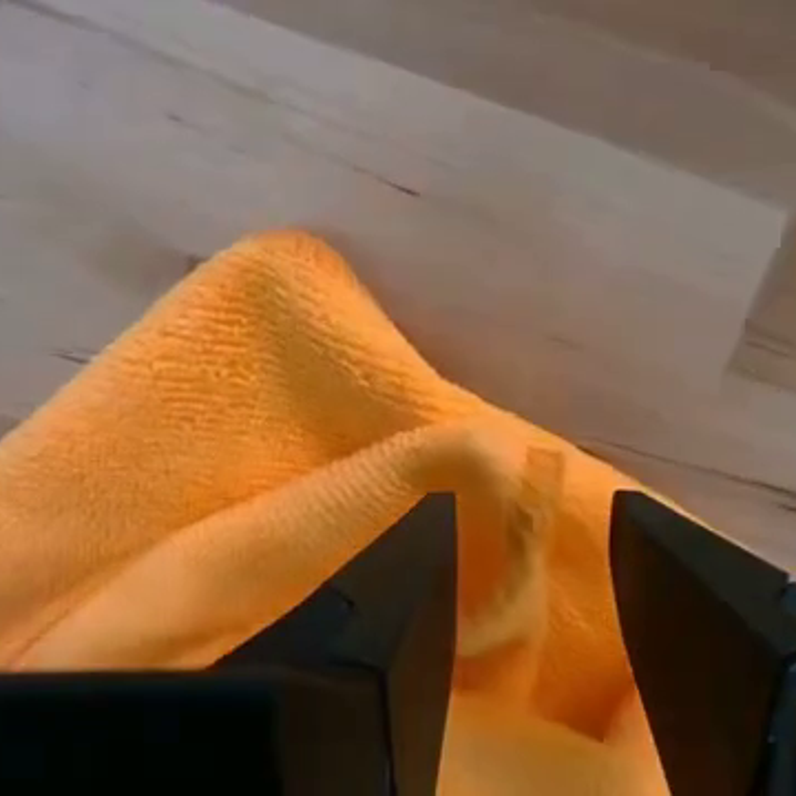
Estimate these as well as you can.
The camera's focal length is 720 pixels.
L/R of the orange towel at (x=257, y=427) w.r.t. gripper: left
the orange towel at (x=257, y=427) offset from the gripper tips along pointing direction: 29 mm
